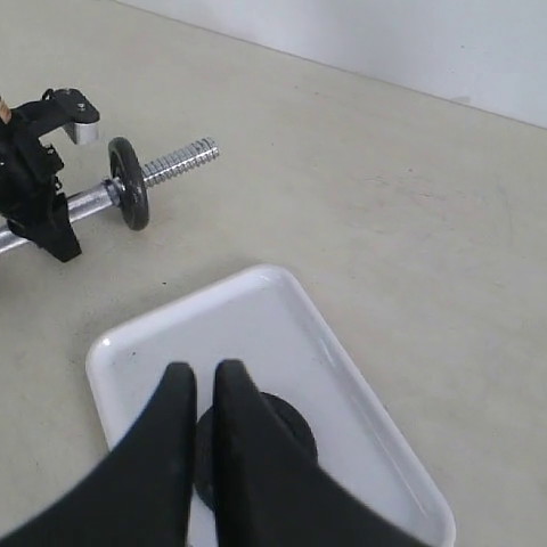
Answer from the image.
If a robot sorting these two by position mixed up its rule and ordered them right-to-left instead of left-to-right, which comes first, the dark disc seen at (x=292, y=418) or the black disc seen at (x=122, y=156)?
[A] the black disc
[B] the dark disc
B
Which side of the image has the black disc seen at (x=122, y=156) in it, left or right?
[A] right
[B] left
B
